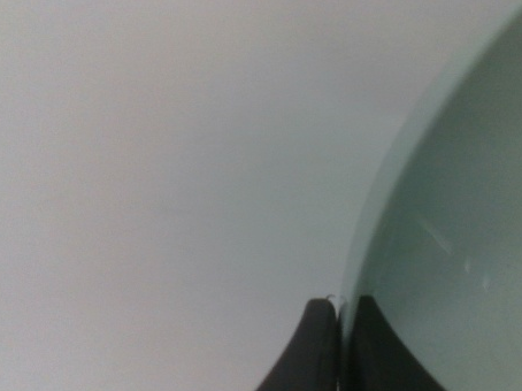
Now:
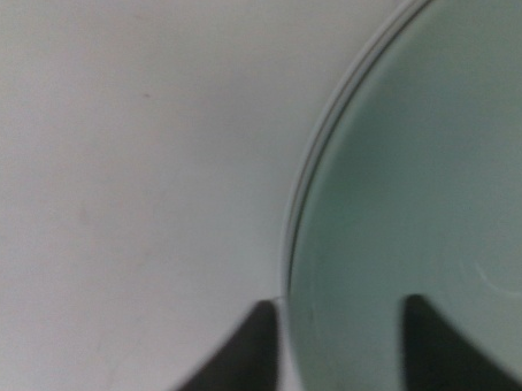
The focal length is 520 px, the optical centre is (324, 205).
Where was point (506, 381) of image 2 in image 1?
on the gripper
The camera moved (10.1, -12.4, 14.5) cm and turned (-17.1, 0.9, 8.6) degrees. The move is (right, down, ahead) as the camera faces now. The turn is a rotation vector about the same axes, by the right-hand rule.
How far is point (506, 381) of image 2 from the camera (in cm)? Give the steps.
Match in image 1: it moves with the camera, so can't triangulate
Depth: about 8.2 cm
